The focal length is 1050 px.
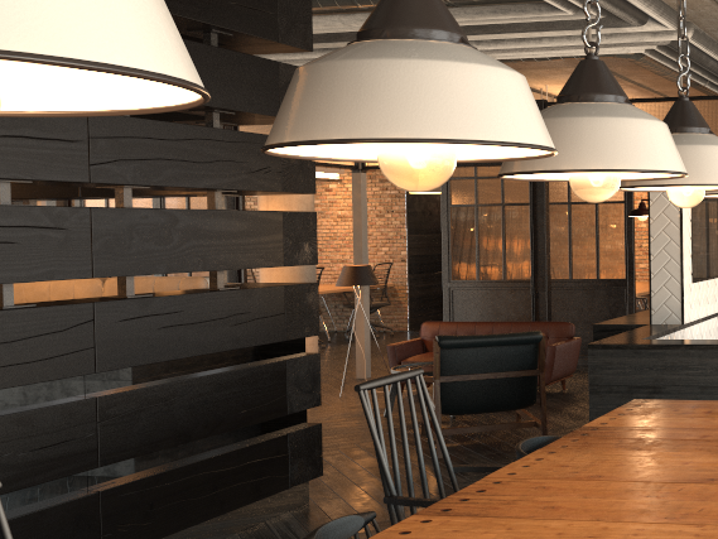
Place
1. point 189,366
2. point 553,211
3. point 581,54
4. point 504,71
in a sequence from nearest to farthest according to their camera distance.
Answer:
point 504,71, point 189,366, point 581,54, point 553,211

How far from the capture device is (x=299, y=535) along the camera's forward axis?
561 centimetres

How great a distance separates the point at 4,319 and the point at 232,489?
1.50 metres

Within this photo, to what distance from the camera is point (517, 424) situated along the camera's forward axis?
7402mm

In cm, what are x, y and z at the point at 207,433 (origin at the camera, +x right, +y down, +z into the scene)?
(-64, 76, 554)

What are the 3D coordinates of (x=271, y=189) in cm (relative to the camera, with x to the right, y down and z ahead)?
(-40, -41, 593)

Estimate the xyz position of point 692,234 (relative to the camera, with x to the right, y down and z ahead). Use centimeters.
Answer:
(213, -24, 688)

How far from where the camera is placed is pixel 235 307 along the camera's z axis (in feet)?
18.7

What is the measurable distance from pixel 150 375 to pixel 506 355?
261cm

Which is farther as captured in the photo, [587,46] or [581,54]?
[581,54]

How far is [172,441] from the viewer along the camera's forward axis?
535 centimetres

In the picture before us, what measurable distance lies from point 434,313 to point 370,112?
16.2 meters

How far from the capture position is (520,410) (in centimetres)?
793

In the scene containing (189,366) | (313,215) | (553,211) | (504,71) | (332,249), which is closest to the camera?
(504,71)

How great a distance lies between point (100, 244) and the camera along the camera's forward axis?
502cm

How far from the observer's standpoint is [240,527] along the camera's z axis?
5.82 metres

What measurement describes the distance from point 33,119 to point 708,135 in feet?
9.86

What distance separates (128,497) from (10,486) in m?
0.58

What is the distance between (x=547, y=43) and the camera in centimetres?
706

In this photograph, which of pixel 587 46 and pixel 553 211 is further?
pixel 553 211

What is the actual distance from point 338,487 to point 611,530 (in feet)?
14.3

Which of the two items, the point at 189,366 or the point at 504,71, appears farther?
the point at 189,366

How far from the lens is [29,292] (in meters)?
6.56
